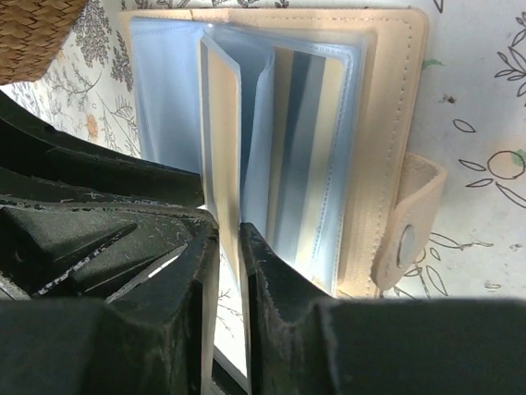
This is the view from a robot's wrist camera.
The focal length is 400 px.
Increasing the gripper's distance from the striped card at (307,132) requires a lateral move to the left.
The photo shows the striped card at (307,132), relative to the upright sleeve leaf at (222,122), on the right.
